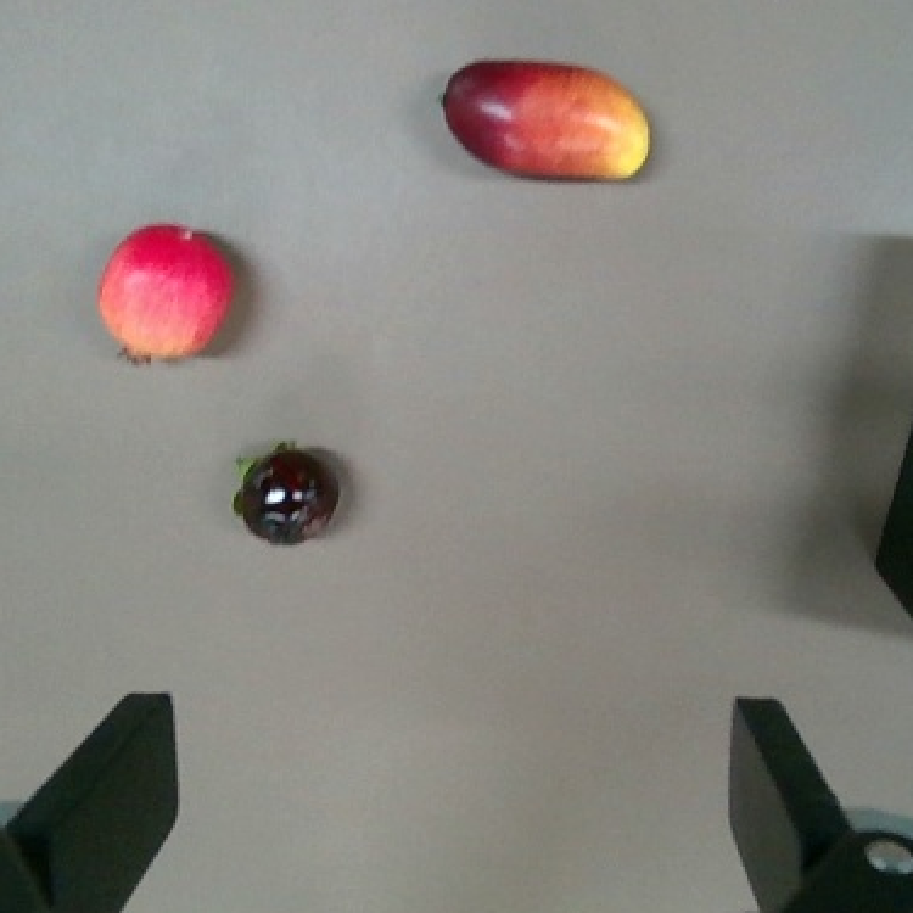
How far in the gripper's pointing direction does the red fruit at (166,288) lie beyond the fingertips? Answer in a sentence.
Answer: The red fruit at (166,288) is 38.0 cm ahead.
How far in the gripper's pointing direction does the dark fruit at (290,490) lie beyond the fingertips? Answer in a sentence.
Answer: The dark fruit at (290,490) is 40.4 cm ahead.
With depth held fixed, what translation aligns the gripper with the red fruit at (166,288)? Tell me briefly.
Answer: Approximately 18.6 cm left and 8.7 cm up.
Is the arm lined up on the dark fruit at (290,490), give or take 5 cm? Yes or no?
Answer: No
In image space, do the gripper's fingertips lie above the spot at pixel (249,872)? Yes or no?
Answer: Yes.
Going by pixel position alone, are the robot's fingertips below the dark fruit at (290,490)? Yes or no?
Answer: Yes.
